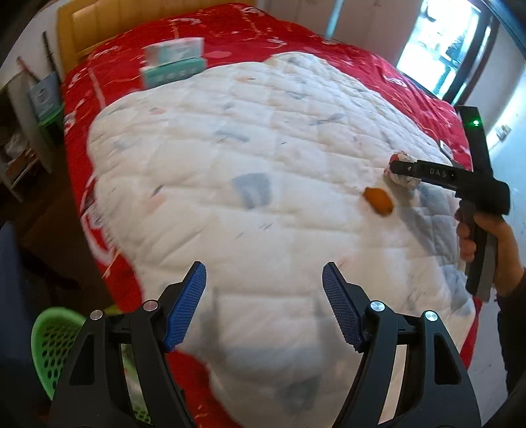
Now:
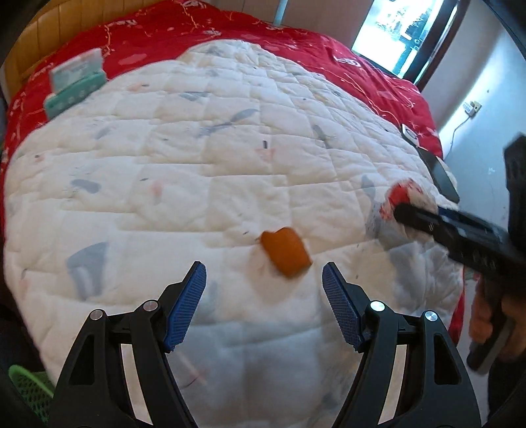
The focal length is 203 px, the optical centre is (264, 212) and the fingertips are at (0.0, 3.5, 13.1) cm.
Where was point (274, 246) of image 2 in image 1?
[372, 196]
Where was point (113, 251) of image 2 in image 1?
[273, 180]
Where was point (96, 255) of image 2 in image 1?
[260, 180]
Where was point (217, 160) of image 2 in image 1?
[328, 142]
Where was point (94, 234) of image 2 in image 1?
[252, 167]
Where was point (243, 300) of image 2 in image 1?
[360, 222]
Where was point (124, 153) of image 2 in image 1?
[256, 123]
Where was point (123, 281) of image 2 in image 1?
[285, 199]
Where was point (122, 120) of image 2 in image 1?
[240, 100]
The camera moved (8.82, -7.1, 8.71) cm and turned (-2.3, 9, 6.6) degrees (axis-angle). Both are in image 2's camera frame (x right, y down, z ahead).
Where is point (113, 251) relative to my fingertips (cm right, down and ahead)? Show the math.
Match in image 1: (273, 180)
Lens distortion: too large to triangulate
Depth ≈ 12.2 cm
Right of the camera ≈ -11.6 cm
Down from the camera ≈ 3.0 cm
From the fingertips = (right, down, depth) - fingertips = (-11.6, 3.0, 12.2) - (0.0, 3.5, 13.1) = (-11.6, -0.5, -0.9) cm
Between the fingers? no
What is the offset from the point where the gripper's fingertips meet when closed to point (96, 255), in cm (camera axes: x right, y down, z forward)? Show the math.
Match in image 1: (260, 180)
Lens distortion: too large to triangulate
Depth ≈ 11.4 cm
Right of the camera ≈ -13.0 cm
Down from the camera ≈ 3.3 cm
From the fingertips = (right, down, depth) - fingertips = (-13.0, 3.3, 11.4) - (0.0, 3.5, 13.1) = (-13.0, -0.2, -1.7) cm
Between the fingers? no
